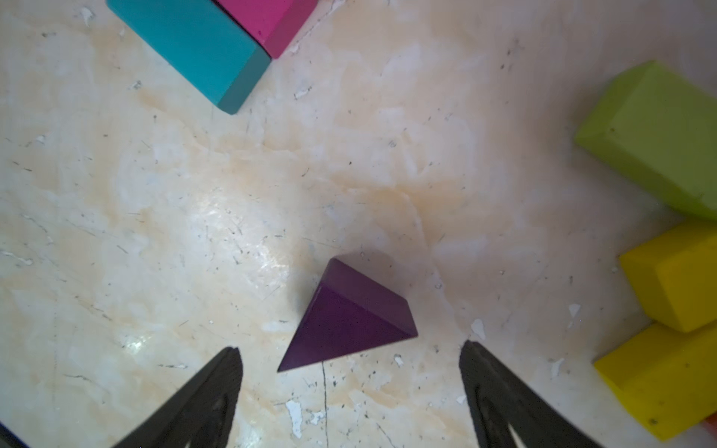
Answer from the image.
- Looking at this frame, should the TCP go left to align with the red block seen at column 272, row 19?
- Yes
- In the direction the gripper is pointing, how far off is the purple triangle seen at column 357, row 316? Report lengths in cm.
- Around 0.8 cm
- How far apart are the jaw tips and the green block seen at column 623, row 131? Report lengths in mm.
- Around 129 mm
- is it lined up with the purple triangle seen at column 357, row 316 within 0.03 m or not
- Yes
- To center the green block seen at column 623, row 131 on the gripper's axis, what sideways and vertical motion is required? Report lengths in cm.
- 10.2 cm to the right, then 7.2 cm up
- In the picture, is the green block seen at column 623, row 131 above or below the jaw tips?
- Above
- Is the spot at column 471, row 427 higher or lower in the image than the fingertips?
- Lower
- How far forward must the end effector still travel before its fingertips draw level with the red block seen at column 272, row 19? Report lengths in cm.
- Around 5.7 cm
